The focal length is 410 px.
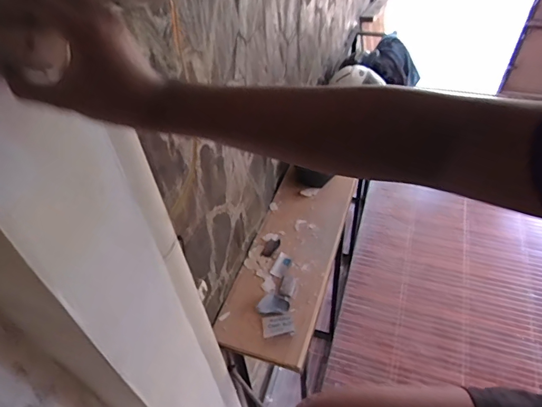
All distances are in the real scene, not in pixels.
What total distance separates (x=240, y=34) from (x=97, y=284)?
0.793 metres

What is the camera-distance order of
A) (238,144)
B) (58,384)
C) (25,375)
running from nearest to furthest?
(238,144), (25,375), (58,384)

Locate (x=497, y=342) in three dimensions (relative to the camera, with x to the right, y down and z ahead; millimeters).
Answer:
(1342, 825, 2434)

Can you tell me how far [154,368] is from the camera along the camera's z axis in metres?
0.715

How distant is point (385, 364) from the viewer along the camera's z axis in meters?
2.416

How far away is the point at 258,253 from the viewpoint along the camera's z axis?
1513 mm

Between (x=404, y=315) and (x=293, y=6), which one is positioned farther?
(x=404, y=315)

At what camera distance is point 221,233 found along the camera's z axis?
1.231 metres

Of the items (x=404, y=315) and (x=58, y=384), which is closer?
(x=58, y=384)

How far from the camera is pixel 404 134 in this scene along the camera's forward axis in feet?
1.112

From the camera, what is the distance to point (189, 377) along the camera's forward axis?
868 millimetres

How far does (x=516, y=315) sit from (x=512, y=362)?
0.294 metres

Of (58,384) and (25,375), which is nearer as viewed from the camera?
(25,375)

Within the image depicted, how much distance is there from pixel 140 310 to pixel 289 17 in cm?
119.0

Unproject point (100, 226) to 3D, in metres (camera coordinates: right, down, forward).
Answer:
(-0.201, 0.028, 0.486)

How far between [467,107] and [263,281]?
1.178 metres

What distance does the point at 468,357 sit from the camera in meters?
2.411

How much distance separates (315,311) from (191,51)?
2.864 feet

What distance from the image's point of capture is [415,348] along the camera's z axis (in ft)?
8.138

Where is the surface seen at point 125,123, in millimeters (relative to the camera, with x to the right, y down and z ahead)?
(-121, -66, 341)

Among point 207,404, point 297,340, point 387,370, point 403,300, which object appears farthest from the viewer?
point 403,300

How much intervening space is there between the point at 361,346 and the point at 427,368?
0.385 meters

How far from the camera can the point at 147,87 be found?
330 millimetres
